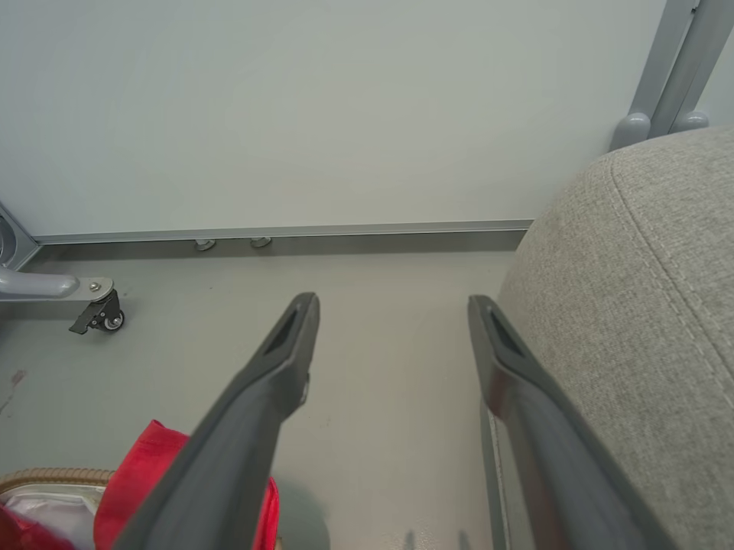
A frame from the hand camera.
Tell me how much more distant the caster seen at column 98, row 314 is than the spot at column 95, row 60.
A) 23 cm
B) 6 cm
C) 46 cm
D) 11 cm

D

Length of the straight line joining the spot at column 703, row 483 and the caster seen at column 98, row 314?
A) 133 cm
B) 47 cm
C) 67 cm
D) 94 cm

C

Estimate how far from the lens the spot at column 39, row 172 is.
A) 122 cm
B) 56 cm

B

